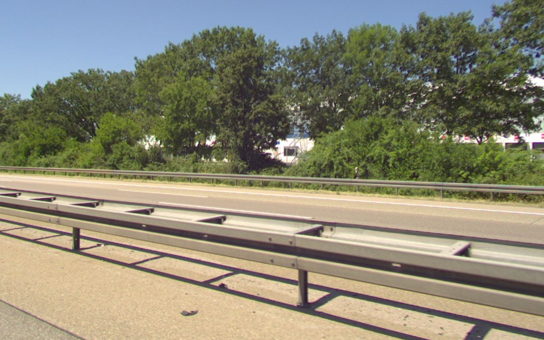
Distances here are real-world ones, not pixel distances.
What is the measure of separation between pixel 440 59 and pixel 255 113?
1523 cm

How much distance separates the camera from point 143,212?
1242 cm

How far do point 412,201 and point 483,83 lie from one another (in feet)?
75.7

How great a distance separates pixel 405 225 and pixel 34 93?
212 feet

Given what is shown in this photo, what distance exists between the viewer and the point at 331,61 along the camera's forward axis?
1597 inches

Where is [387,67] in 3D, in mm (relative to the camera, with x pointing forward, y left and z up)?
(38044, -9250, 8072)

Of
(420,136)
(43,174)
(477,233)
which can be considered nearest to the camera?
(477,233)

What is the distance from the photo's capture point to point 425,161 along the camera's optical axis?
2505 cm

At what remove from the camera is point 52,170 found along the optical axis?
153 feet

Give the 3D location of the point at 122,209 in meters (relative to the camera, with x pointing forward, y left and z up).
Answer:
(12.86, 4.31, -1.12)

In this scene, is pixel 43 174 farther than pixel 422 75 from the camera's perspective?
Yes

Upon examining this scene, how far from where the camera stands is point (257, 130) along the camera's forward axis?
29977 millimetres

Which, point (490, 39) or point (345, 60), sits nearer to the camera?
point (490, 39)

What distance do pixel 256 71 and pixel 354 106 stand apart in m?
11.5

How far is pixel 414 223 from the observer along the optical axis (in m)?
11.8

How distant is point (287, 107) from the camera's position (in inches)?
1243

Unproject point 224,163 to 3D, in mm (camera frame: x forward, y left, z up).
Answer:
(33754, 3553, 474)

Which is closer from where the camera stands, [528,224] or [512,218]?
[528,224]

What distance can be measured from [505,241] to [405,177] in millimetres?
16076

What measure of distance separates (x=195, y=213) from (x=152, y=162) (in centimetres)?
2543

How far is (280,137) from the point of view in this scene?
32505 millimetres

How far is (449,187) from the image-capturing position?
21.1 meters

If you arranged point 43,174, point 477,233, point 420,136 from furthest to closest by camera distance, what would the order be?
point 43,174 > point 420,136 > point 477,233
